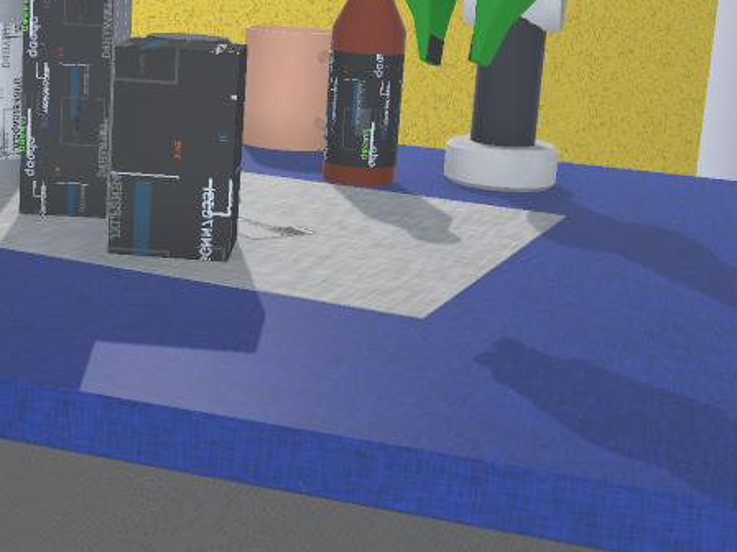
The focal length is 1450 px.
Q1. Is the bottle located at (366, 82) farther from the camera than the box located at (176, 148)?
[A] Yes
[B] No
A1. [A] Yes

Q2. what is distance of the mug located at (287, 87) to the camera
[A] 0.700 m
[B] 2.524 m
[C] 0.368 m
[D] 1.329 m
A2. [D] 1.329 m

Q3. Which is nearer in depth, pixel (362, 84) or pixel (140, 81)?
[A] pixel (140, 81)
[B] pixel (362, 84)
A3. [A] pixel (140, 81)

Q4. Checking: how far is the box located at (176, 148) from the bottle located at (366, 82)?
[A] 0.328 m
[B] 1.560 m
[C] 0.716 m
[D] 0.151 m
A4. [A] 0.328 m

Q5. Estimate, in the real 3D scene, the distance from the mug located at (287, 87) to pixel (5, 112).
[A] 3.304 m
[B] 1.513 m
[C] 0.693 m
[D] 0.317 m
A5. [D] 0.317 m

Q6. What is the distance between pixel (127, 120) and pixel (362, 84), measured point to point?
[A] 0.339 m
[B] 1.563 m
[C] 0.158 m
[D] 0.728 m
A6. [A] 0.339 m

Q7. How far is pixel (127, 120) from where the picture was taken?
[A] 1.743 m
[B] 3.513 m
[C] 0.429 m
[D] 0.865 m
A7. [D] 0.865 m

